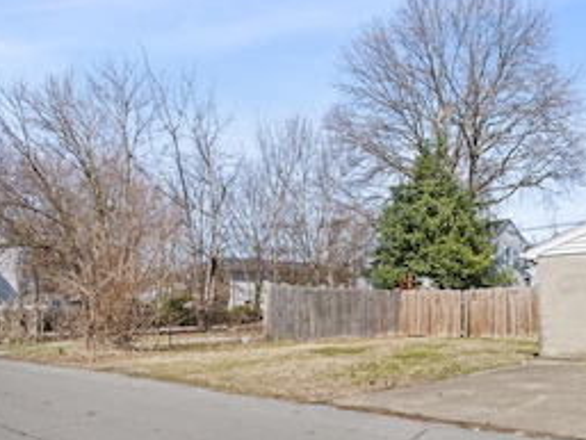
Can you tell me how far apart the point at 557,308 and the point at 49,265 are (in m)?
21.5

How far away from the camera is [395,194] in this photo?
31.7m

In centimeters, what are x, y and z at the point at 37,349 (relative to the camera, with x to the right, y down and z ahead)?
(-865, 444, 2485)

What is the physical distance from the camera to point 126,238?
73.4 ft

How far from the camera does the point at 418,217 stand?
98.9 feet

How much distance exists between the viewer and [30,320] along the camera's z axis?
97.0 feet

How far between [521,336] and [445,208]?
23.9ft

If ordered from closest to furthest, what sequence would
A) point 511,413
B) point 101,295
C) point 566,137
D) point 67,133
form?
point 511,413, point 101,295, point 67,133, point 566,137

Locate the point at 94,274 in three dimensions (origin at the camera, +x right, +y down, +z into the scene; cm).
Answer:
(-587, 167, 2193)

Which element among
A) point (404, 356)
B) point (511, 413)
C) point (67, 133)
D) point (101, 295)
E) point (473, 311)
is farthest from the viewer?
point (67, 133)

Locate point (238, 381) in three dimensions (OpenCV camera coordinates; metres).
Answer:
(-1.06, 3.13, 13.95)

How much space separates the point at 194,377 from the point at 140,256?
8.21 metres

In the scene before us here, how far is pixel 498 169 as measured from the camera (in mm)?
36801

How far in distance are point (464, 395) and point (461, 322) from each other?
1533 cm

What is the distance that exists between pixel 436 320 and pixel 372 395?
15.5 metres

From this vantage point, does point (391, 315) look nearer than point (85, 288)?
No

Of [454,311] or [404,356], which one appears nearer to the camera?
[404,356]

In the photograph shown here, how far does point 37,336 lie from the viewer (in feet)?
95.8

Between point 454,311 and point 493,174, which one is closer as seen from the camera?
point 454,311

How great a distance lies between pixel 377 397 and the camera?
11325mm

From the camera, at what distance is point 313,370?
15.0 m

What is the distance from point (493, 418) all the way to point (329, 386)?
4.13 meters

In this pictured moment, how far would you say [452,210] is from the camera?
30.4 metres
